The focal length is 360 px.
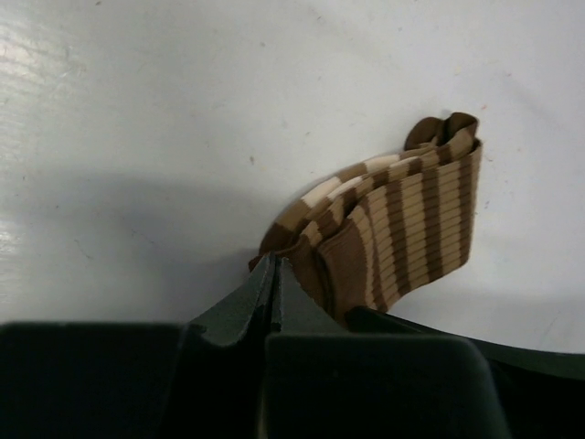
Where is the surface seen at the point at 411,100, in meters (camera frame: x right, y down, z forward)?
(0.076, -0.076, 0.223)

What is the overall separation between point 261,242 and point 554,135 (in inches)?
13.31

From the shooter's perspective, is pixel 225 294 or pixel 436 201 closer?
pixel 225 294

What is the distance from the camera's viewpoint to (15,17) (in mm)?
112

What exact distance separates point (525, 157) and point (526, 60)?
0.271 ft

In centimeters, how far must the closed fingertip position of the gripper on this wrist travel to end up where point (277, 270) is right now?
2.4

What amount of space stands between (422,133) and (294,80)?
0.098 m

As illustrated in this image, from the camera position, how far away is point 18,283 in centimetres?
12.4

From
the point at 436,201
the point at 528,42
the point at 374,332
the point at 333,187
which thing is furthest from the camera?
the point at 528,42

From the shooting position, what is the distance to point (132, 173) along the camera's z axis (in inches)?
5.48

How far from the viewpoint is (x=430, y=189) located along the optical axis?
21.0 cm

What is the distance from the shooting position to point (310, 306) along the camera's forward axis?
3.59 inches

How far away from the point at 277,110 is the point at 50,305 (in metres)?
0.124

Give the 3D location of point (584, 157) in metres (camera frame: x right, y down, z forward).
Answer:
(0.335, -0.073, 0.404)

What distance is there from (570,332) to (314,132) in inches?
20.71

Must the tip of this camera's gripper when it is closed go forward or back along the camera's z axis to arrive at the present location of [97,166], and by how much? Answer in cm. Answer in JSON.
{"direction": "back", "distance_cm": 1.8}

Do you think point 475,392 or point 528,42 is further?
point 528,42

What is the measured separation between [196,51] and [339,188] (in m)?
0.093

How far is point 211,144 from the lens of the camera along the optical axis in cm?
15.5

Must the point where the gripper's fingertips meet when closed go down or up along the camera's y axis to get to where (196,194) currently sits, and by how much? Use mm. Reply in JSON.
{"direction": "up", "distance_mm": 30}

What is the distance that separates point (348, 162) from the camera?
0.202m

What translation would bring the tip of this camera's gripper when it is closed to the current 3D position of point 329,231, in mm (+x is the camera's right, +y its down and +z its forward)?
(25, -13, 26)

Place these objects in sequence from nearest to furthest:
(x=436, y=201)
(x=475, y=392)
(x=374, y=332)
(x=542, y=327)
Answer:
(x=475, y=392) → (x=374, y=332) → (x=436, y=201) → (x=542, y=327)

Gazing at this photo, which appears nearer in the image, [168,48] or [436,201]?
[168,48]

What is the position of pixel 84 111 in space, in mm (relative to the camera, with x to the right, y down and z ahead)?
(-74, -40, 126)

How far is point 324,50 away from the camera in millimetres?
180

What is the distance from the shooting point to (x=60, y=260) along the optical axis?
0.130 meters
